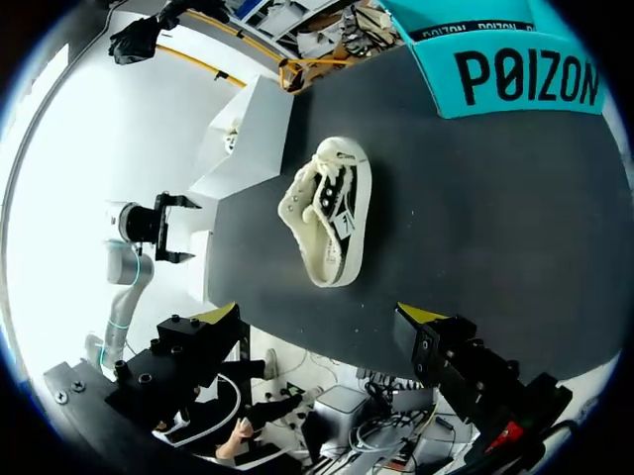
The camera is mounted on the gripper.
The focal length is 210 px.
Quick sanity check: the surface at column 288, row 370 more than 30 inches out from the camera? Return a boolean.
True
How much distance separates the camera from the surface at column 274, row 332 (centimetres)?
Roughly 42.5 centimetres.
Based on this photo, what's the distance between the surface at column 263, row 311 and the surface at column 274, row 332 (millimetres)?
Roughly 63 millimetres.
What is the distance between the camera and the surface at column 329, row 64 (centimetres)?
Roughly 154.2 centimetres.
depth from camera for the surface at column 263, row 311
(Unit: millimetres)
Roughly 461 millimetres.
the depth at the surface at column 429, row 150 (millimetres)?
Roughly 273 millimetres.
